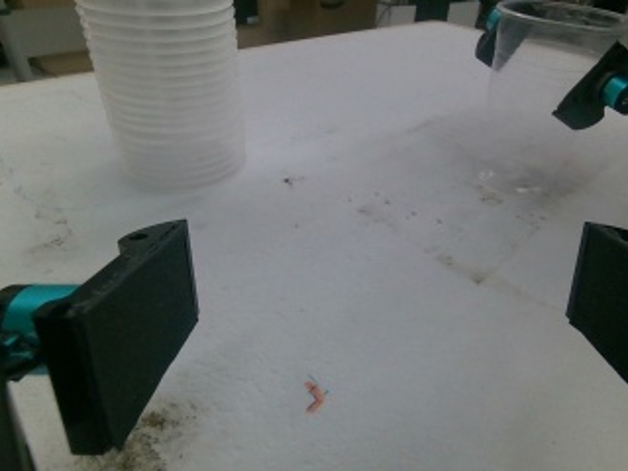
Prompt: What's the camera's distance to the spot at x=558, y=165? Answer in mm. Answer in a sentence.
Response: Seen from the camera, the spot at x=558, y=165 lies at a depth of 276 millimetres.

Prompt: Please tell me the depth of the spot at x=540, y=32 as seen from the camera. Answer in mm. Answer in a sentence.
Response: Along the camera's viewing axis, the spot at x=540, y=32 is 209 millimetres out.

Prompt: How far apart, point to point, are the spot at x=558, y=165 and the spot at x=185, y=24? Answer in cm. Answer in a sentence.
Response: The Euclidean distance from the spot at x=558, y=165 to the spot at x=185, y=24 measures 24.1 centimetres.

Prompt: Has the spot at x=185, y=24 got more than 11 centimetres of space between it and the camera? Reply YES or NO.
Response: YES

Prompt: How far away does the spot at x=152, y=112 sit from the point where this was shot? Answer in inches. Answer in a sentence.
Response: From where the picture was taken, the spot at x=152, y=112 is about 8.3 inches away.

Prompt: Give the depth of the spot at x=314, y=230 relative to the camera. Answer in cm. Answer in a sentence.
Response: The range from the camera to the spot at x=314, y=230 is 21.4 centimetres.

